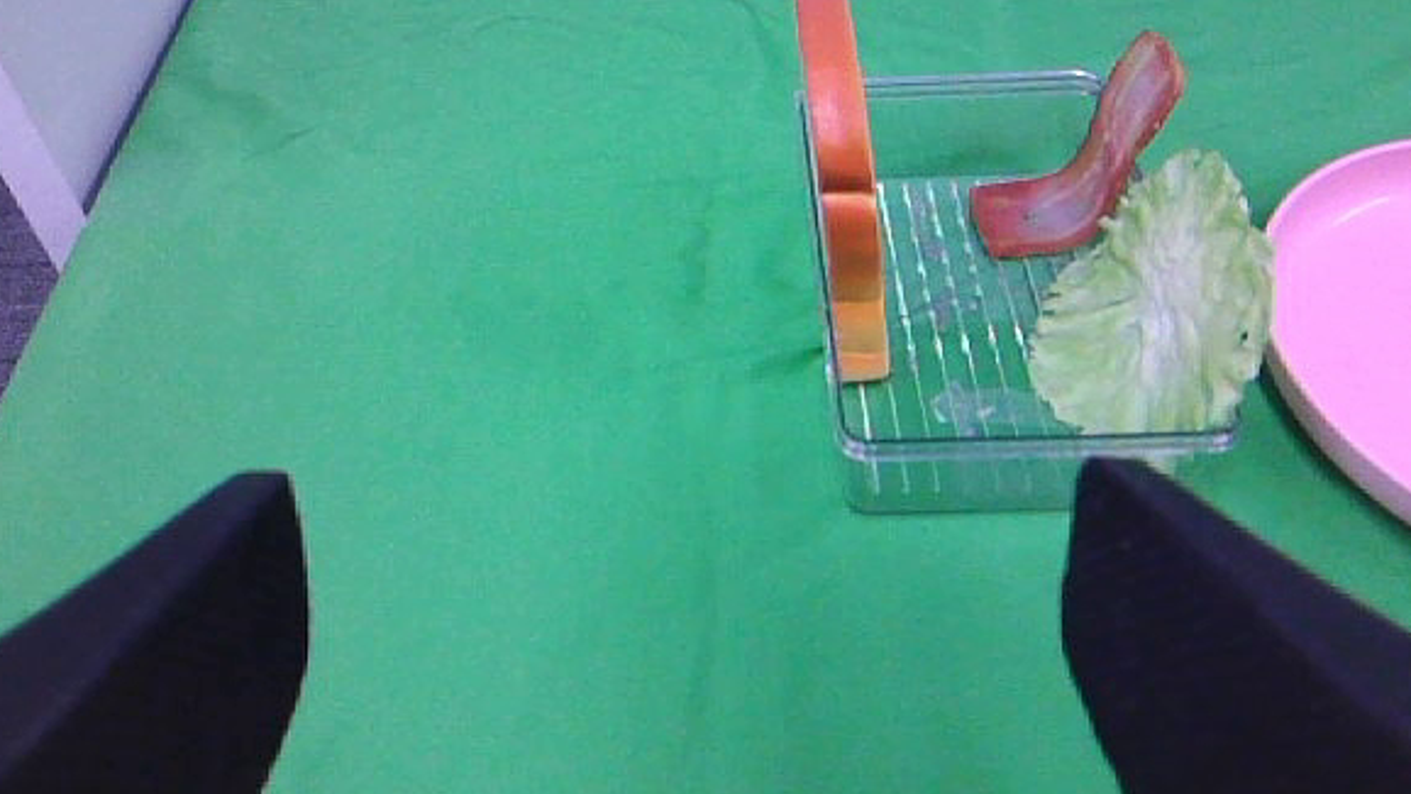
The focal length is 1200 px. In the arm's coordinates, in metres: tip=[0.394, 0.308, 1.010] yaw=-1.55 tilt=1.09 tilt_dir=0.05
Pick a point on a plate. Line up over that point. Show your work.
Plate: pixel (1365, 357)
Spot straight below the gripper: below the picture
Offset right in the picture ≈ 0.260 m
Offset up in the picture ≈ 0.220 m
Picture right, in the arm's axes = (cos(yaw), sin(yaw)) = (cos(-1.55), sin(-1.55)) = (0.021, -1.000)
Picture up, in the arm's axes = (-sin(yaw), cos(yaw)) = (1.000, 0.021)
Move = offset right × picture right + offset up × picture up = 0.260 × (0.021, -1.000) + 0.220 × (1.000, 0.021) = (0.225, -0.255) m
Goal = tip + move = (0.394, 0.308) + (0.225, -0.255) = (0.619, 0.053) m
Distance to move = √(0.225² + (-0.255)²) = 0.340 m
Lined up before moving (within 0.02 m)? 0.340 ≥ 0.02, so no
